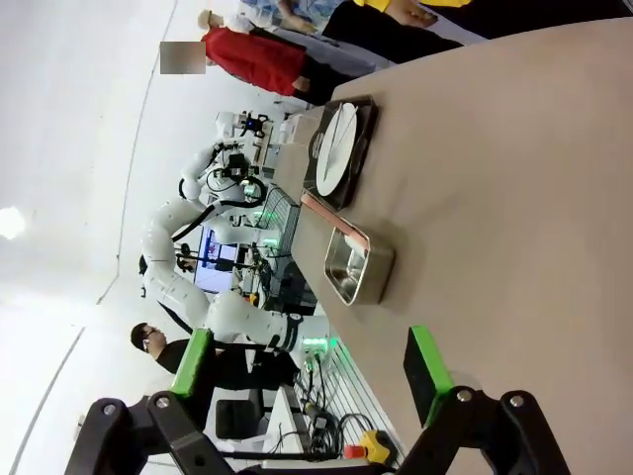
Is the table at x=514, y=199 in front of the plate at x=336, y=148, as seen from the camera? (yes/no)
Yes
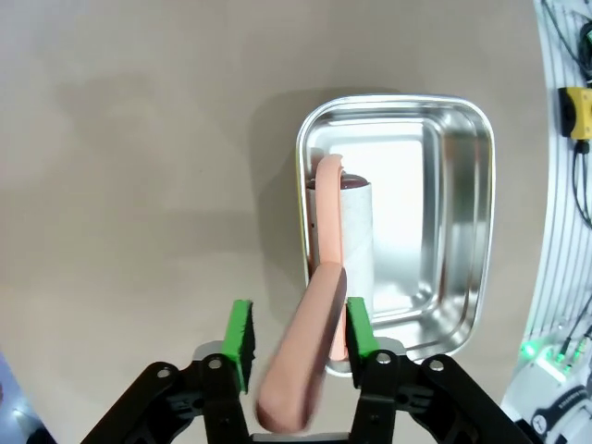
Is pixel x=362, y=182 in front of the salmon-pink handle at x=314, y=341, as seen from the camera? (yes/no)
No
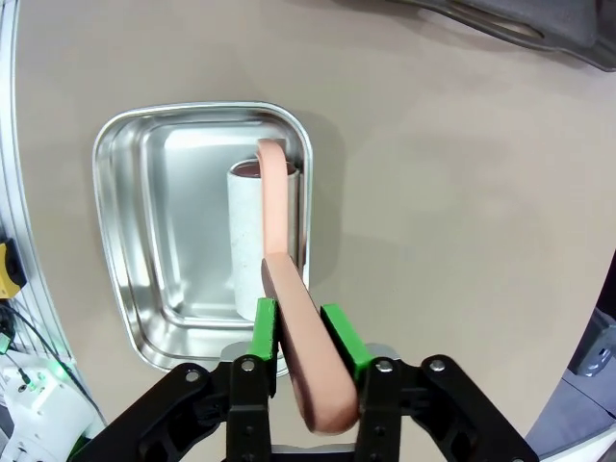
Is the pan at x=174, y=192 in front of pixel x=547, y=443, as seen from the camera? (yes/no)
Yes
